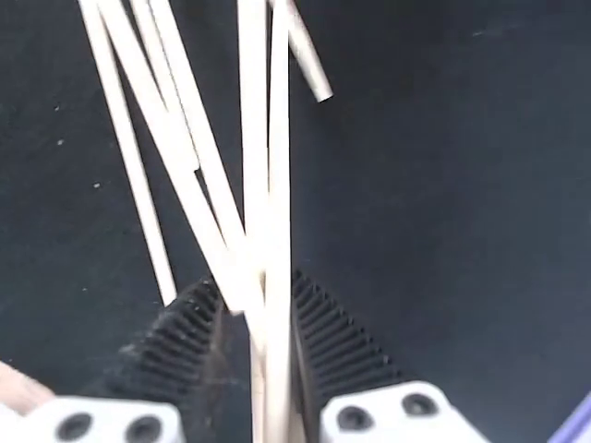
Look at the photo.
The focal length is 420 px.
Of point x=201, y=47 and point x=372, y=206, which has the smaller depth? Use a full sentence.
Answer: When point x=201, y=47 and point x=372, y=206 are compared by distance to the camera, the closer is point x=201, y=47.
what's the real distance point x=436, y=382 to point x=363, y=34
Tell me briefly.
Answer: Straight-line distance, point x=436, y=382 to point x=363, y=34: 0.202 m.
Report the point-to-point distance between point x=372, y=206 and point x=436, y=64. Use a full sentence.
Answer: The Euclidean distance from point x=372, y=206 to point x=436, y=64 measures 0.076 m.
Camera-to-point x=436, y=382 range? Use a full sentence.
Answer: Point x=436, y=382 sits 0.256 m from the camera.
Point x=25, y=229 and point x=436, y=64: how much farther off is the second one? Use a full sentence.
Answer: Subtracting the depth of point x=25, y=229 from that of point x=436, y=64 gives 0.029 m.
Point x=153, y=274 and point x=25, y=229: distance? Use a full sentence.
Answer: The 3D distance between point x=153, y=274 and point x=25, y=229 comes to 0.056 m.
